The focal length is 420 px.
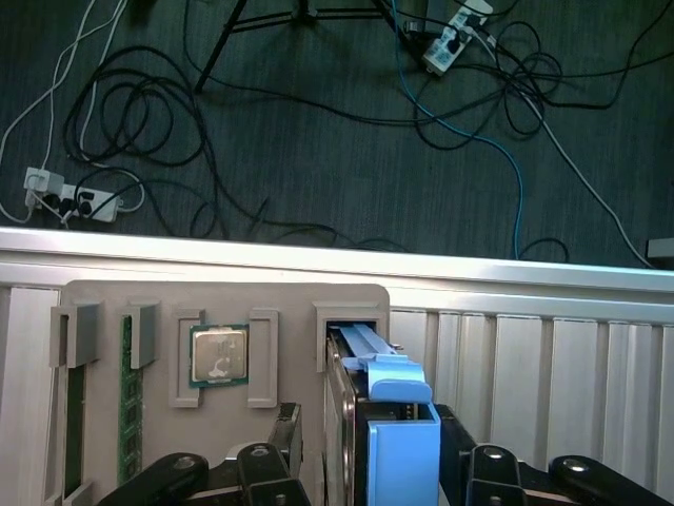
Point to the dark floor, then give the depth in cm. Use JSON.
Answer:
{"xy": [317, 127], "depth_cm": 113.0}

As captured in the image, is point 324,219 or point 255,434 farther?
point 324,219

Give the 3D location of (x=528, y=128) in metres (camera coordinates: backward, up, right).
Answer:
(-1.157, 0.365, 0.535)

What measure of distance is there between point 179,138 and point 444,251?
779 mm

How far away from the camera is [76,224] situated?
108.2 cm

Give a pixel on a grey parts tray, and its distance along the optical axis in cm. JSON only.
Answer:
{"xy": [226, 300], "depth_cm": 26.5}

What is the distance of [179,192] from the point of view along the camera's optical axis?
110.7 centimetres

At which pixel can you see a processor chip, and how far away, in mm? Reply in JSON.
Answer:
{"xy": [218, 353], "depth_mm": 255}

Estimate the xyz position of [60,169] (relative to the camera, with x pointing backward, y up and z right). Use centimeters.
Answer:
(-109.8, 23.9, -73.7)

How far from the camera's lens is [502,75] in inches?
45.56

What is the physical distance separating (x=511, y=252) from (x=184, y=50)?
41.37 inches

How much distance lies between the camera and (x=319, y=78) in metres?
1.13

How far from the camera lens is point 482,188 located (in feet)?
3.77

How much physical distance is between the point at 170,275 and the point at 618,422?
12.64 inches

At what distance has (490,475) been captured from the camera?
0.09 m

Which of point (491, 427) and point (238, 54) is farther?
point (238, 54)

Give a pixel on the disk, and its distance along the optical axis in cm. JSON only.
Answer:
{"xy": [384, 427], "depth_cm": 11.6}

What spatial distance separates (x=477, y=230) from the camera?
3.755 ft

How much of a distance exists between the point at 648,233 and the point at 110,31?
1.60 metres

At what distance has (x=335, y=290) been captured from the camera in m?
0.27
